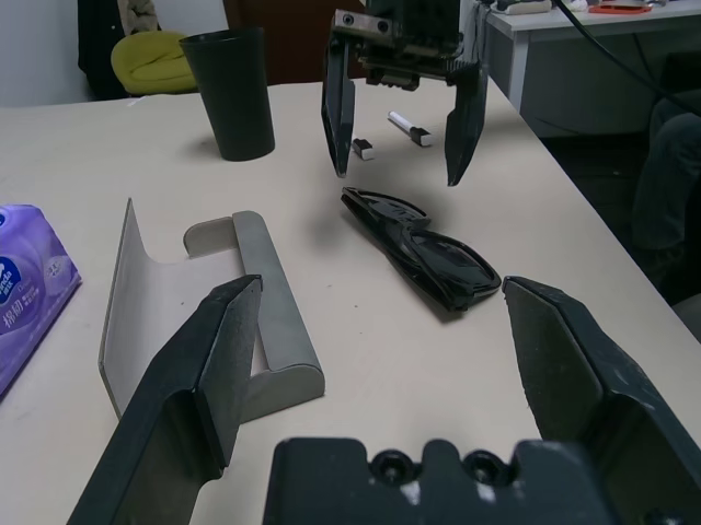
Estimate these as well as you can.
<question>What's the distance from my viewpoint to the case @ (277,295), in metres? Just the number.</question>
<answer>0.228</answer>
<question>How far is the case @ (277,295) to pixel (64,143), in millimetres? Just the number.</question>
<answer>537</answer>
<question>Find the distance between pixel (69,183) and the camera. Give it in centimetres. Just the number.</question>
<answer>45.8</answer>
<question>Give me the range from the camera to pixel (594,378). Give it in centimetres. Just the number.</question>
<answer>7.8</answer>
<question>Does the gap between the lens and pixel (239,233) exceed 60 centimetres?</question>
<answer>no</answer>
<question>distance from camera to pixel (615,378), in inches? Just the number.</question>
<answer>3.0</answer>
